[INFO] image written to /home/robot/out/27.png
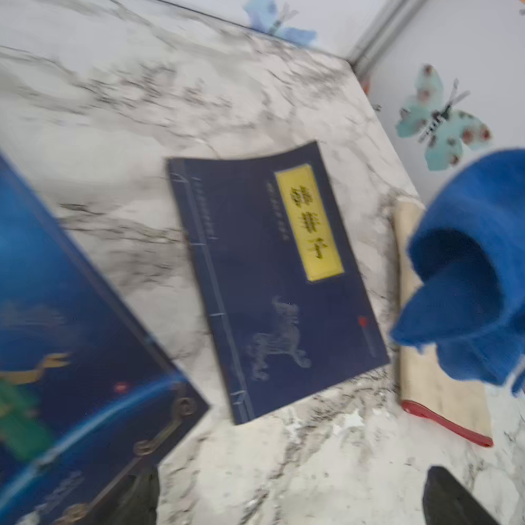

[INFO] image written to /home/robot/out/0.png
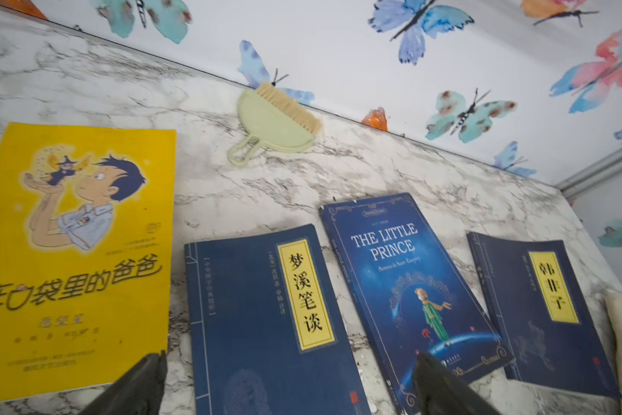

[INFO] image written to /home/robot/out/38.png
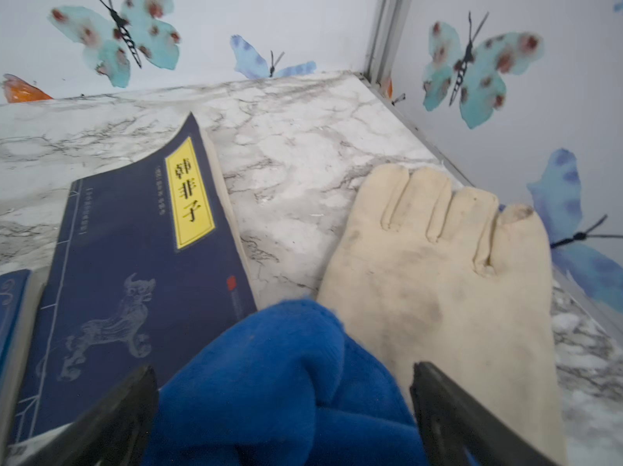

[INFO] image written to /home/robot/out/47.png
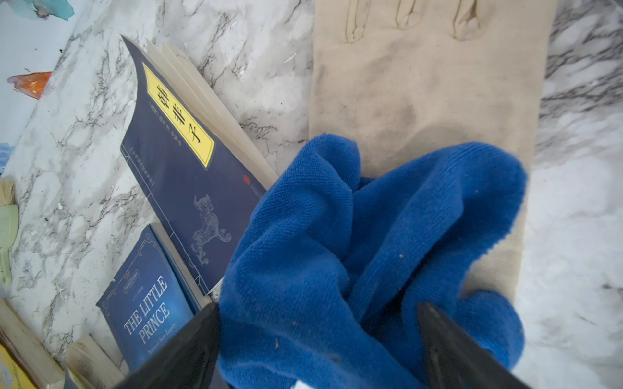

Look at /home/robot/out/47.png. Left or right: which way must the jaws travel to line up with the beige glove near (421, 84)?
right
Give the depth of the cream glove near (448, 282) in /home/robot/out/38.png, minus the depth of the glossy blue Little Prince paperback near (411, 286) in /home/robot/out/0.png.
-116 mm
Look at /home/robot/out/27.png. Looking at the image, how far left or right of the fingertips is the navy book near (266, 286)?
left 10 mm
